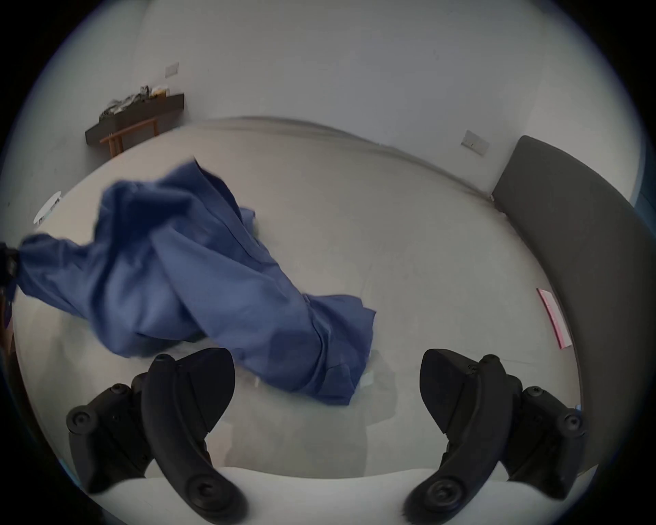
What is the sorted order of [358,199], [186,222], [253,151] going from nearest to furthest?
[186,222] → [358,199] → [253,151]

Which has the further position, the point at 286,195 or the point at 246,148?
the point at 246,148

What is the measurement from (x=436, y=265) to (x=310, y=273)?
0.723 feet

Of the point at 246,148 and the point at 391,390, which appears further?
the point at 246,148

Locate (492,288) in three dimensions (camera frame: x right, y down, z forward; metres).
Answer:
(0.333, 0.052, 0.299)

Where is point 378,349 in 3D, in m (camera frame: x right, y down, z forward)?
(0.053, 0.092, 0.189)

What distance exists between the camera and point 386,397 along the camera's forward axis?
15.4 centimetres

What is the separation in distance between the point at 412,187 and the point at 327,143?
396 millimetres

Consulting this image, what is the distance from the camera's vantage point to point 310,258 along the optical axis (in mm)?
256

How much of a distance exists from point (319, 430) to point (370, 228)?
0.30m

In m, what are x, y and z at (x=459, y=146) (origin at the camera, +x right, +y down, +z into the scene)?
(0.748, -0.662, 0.808)

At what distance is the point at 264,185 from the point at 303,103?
0.88m

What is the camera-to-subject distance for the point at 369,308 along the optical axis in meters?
0.22

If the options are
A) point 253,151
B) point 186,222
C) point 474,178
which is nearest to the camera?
point 186,222

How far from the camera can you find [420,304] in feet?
0.79

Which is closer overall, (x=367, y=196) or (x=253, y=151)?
(x=367, y=196)

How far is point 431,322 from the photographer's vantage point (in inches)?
8.76

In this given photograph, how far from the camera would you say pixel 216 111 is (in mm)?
909

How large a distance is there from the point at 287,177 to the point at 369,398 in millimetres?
431

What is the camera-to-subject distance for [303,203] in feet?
1.13

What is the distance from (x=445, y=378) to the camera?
8.8 cm

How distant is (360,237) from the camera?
307 mm

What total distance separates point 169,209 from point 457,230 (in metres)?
0.55
